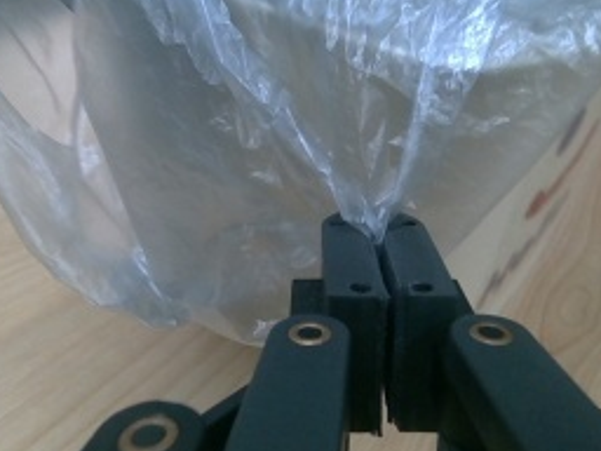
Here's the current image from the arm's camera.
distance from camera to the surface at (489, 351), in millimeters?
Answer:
67 millimeters
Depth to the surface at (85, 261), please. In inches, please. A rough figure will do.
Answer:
7 inches
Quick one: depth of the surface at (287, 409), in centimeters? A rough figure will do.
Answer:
6 centimeters
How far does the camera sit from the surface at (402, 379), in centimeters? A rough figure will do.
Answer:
8 centimeters
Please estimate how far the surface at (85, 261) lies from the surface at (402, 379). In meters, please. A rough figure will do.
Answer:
0.13 meters
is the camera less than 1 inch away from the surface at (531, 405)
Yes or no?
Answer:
no
